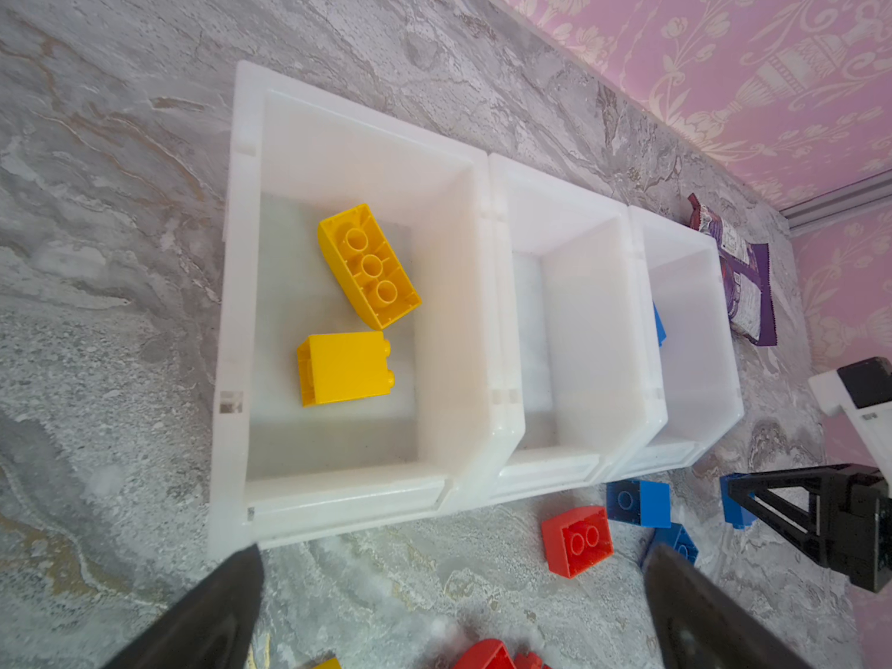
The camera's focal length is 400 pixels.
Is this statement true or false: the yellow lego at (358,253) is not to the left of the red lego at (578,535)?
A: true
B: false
B
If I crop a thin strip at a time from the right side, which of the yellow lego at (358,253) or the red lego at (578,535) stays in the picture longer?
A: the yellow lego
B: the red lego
A
